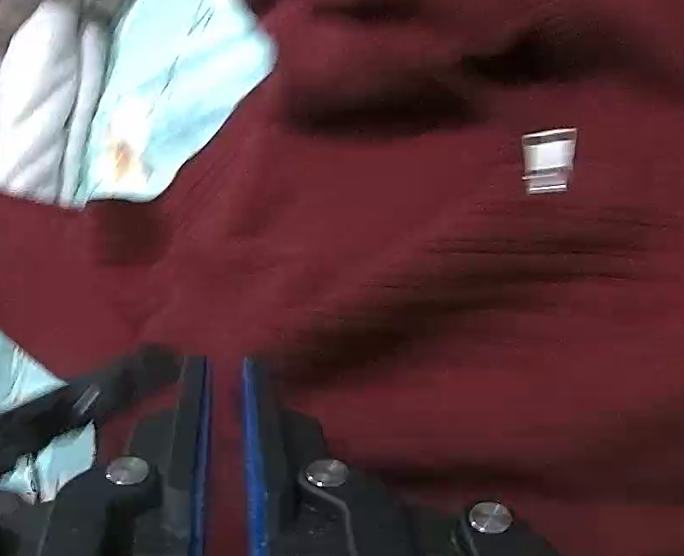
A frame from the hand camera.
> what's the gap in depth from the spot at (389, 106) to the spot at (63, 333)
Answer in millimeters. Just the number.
126
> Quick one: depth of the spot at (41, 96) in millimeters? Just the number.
420
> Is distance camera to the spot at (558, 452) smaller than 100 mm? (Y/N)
N
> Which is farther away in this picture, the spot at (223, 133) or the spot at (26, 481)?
spot at (26, 481)
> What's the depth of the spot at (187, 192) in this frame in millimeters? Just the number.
267
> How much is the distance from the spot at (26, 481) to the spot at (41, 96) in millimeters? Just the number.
356
